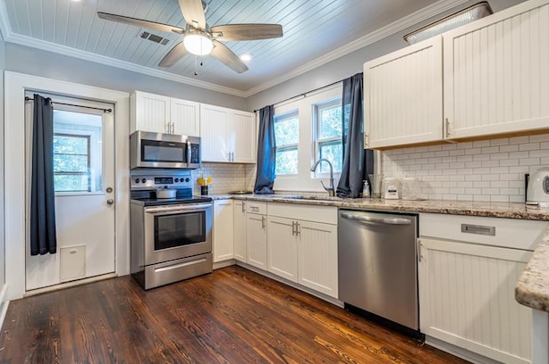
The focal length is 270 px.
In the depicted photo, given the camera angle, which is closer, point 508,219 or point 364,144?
point 508,219

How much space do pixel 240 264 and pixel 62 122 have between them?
2.64 m

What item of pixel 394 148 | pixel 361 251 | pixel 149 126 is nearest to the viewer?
pixel 361 251

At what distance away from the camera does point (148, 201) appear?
9.65ft

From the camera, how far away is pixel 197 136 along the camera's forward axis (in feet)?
11.6

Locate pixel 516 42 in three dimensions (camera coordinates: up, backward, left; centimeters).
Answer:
(88, -171, -153)

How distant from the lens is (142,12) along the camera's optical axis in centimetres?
232

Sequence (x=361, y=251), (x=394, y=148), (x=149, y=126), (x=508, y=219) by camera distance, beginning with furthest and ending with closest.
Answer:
(x=149, y=126) → (x=394, y=148) → (x=361, y=251) → (x=508, y=219)

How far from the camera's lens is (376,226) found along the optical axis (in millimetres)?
2016

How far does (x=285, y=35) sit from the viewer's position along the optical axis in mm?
2713

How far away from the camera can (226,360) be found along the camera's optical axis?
1669mm

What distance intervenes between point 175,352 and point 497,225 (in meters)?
2.10

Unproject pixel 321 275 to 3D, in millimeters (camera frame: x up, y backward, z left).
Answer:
(-853, -2459, -428)

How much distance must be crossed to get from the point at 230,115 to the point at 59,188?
224 cm

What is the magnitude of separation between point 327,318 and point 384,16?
269cm

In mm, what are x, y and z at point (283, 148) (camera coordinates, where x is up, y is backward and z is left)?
(494, -3937, -136)

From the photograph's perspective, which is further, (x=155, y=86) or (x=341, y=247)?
(x=155, y=86)

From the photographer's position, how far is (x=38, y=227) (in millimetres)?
2581

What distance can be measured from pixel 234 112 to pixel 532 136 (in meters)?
3.24

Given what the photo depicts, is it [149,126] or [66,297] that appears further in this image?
[149,126]

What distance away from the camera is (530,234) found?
1.43 meters

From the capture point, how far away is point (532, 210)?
1496 millimetres

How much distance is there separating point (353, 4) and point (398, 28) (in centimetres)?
60
